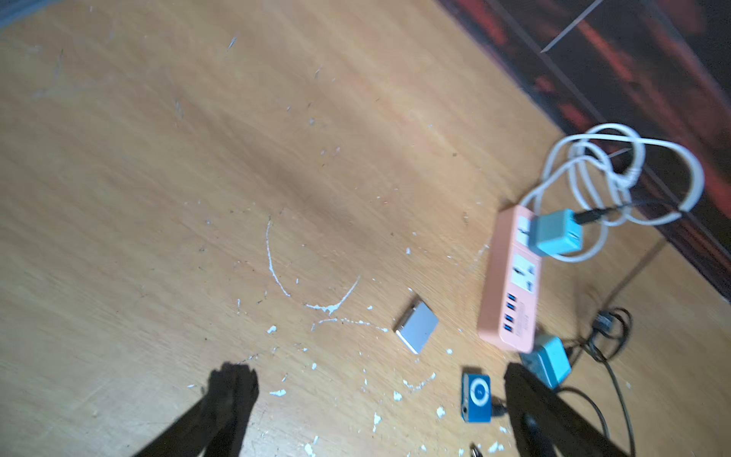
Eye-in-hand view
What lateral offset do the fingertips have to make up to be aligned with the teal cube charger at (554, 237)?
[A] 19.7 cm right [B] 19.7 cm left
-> [A]
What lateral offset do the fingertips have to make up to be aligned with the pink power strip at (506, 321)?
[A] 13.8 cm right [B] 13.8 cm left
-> [A]
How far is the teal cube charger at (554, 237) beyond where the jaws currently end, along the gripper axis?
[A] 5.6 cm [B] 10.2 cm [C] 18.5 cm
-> [C]
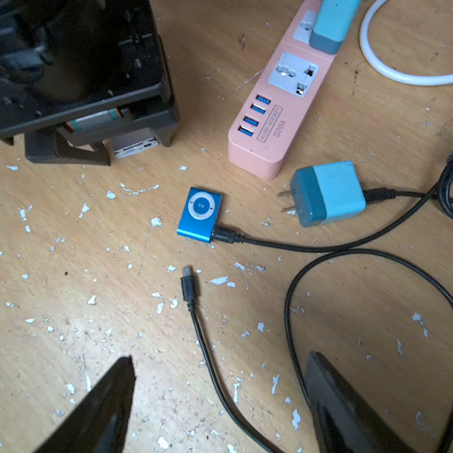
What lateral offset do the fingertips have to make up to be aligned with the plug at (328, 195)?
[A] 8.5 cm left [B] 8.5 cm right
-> [B]
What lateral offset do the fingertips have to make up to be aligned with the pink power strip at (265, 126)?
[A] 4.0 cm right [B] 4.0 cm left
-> [A]
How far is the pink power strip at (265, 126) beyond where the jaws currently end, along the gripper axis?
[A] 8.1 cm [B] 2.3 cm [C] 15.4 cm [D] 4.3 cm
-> [C]
